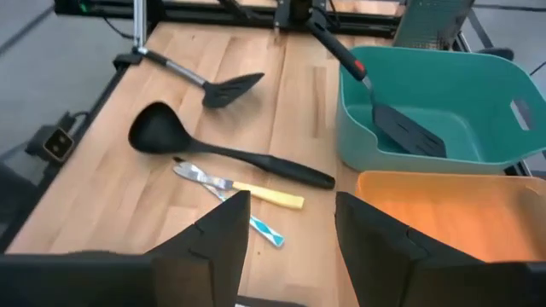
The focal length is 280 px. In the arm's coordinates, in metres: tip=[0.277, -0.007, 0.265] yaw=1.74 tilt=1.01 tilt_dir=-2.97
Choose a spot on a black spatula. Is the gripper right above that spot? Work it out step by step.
Black spatula: at (408, 130)
Where the gripper would land: below the picture
Offset right in the picture ≈ 0.215 m
Offset up in the picture ≈ 0.259 m
Picture right, in the arm's axes = (cos(yaw), sin(yaw)) = (cos(1.74), sin(1.74)) = (-0.168, 0.986)
Picture up, in the arm's axes = (-sin(yaw), cos(yaw)) = (-0.986, -0.168)
Move = offset right × picture right + offset up × picture up = 0.215 × (-0.168, 0.986) + 0.259 × (-0.986, -0.168) = (-0.291, 0.168) m
New position = tip + move = (0.277, -0.007) + (-0.291, 0.168) = (-0.014, 0.161) m
Distance to move = √((-0.291)² + 0.168²) = 0.336 m
Lined up (within 0.02 m)? 0.336 ≥ 0.02, so no
